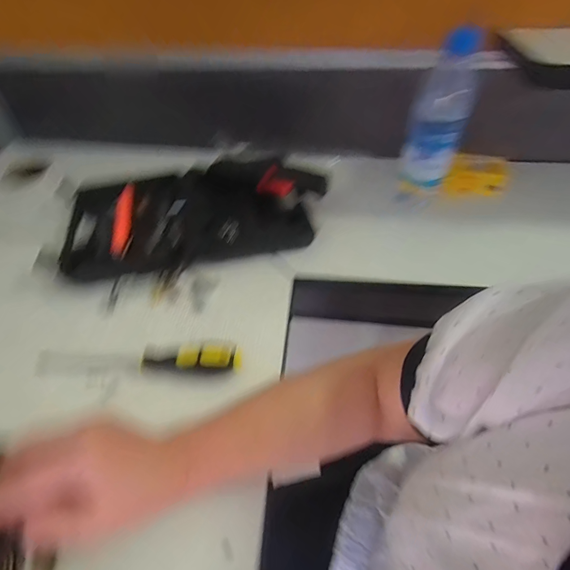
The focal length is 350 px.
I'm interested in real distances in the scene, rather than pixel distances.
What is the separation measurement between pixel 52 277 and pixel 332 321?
410mm

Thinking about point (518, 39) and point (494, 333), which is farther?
point (518, 39)

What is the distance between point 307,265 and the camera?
0.459 metres

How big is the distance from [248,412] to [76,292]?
28.0 centimetres

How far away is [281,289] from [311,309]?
0.457 ft

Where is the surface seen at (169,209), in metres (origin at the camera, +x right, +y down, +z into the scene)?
(-0.175, -0.115, 0.524)

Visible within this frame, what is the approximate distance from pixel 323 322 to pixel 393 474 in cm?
24.2

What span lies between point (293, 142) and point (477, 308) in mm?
500

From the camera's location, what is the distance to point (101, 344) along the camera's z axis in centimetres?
39.4

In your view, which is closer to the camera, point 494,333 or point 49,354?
point 494,333

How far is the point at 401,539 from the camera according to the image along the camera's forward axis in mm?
237

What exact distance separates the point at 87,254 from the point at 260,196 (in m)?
0.250

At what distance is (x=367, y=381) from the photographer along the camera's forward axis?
1.096 feet

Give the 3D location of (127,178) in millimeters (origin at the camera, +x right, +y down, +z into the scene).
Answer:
(-261, -177, 573)

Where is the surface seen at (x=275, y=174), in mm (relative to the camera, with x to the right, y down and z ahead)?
(-14, -158, 495)

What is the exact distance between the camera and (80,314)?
0.415 m

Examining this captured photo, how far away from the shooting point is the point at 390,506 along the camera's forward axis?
43.5cm

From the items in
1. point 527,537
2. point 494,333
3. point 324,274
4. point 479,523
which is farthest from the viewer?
point 324,274

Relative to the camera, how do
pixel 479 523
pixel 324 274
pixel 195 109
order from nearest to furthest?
pixel 479 523 → pixel 324 274 → pixel 195 109

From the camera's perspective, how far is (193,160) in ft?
1.956

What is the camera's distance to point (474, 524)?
205 millimetres

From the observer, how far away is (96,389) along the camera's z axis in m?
0.362

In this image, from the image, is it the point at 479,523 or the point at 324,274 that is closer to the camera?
the point at 479,523
